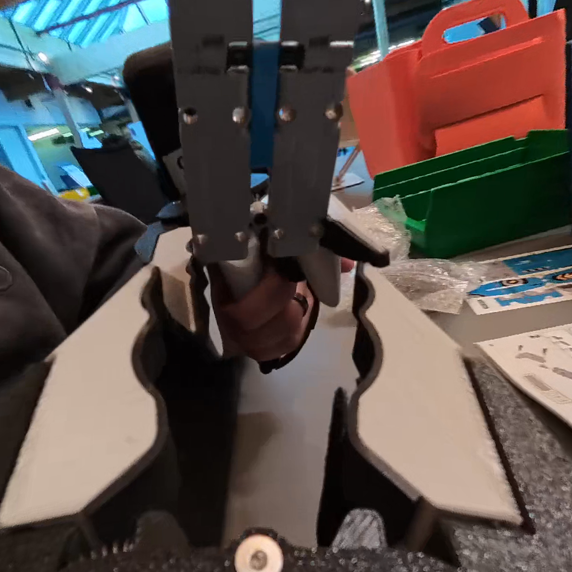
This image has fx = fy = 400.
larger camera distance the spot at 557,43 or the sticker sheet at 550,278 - The spot at 557,43.
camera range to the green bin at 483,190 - 53.1 cm.
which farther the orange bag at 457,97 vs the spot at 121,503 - The orange bag at 457,97.
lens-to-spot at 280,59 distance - 12.2 cm.
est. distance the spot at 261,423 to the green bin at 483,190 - 40.9 cm.
